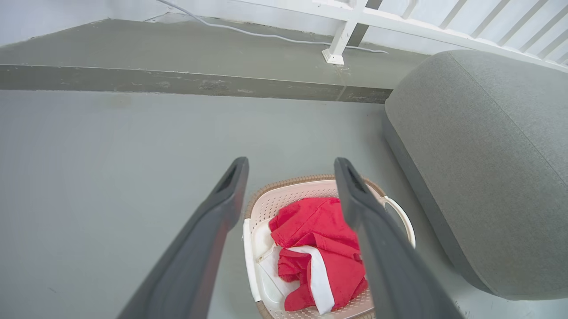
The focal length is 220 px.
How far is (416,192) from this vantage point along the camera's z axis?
0.56m

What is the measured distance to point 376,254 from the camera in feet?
0.21

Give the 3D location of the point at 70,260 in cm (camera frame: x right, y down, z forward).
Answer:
(-36.9, 19.0, 35.3)

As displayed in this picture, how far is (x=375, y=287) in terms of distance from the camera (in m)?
0.07

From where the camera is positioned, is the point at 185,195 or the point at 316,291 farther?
the point at 185,195

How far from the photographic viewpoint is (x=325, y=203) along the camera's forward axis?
435 millimetres

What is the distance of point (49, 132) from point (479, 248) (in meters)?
0.94

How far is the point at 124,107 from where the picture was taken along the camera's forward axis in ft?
1.79

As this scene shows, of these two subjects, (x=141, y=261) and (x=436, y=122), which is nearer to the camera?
(x=141, y=261)

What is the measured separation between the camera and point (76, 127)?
0.48 meters

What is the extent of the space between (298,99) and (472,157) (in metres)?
0.48

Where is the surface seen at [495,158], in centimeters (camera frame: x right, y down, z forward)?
(38.7, 1.2, 38.1)

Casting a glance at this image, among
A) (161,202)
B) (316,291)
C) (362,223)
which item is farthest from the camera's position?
(161,202)

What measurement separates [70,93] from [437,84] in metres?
0.89

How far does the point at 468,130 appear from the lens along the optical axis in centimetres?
42.2

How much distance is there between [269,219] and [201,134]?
277mm

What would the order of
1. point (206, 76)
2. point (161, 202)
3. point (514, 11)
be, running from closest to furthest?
point (161, 202) < point (206, 76) < point (514, 11)

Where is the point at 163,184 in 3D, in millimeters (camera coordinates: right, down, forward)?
(-260, 71, 467)

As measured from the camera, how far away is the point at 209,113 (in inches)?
23.68

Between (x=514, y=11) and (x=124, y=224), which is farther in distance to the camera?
(x=514, y=11)

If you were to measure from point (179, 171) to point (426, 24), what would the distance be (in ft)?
3.03

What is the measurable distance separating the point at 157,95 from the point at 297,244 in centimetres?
53.3

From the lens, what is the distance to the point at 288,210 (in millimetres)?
432
